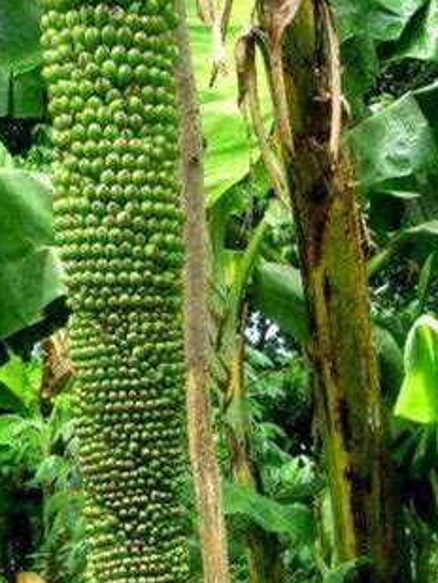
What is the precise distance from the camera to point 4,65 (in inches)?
136

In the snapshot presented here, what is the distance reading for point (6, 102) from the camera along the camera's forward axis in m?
4.30

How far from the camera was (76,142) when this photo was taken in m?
2.32

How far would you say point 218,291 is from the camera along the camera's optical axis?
175 inches

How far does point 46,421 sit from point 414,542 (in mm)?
2908

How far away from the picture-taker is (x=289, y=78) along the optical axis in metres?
3.68

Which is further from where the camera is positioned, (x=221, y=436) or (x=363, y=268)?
(x=221, y=436)

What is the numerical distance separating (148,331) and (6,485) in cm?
511

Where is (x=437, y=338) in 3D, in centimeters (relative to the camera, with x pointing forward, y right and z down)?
(351, 62, 13)

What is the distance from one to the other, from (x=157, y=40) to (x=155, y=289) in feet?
1.51

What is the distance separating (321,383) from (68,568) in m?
2.36

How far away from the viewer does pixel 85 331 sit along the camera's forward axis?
2.29 meters

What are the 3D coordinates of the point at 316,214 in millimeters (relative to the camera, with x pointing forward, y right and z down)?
(3804, 298, -237)

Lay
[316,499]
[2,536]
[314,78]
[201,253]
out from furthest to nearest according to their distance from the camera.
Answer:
1. [2,536]
2. [316,499]
3. [314,78]
4. [201,253]

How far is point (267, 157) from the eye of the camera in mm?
2422

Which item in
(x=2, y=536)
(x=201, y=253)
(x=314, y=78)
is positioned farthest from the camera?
(x=2, y=536)

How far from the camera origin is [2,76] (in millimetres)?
4295

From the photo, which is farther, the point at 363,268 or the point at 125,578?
the point at 363,268

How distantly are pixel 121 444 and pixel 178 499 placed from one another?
154 millimetres

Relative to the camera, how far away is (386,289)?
9.45 m

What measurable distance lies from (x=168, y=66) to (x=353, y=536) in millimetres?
2256

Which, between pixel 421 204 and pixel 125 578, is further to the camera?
pixel 421 204

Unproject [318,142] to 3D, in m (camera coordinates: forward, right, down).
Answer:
(3.71, 0.30, -0.44)
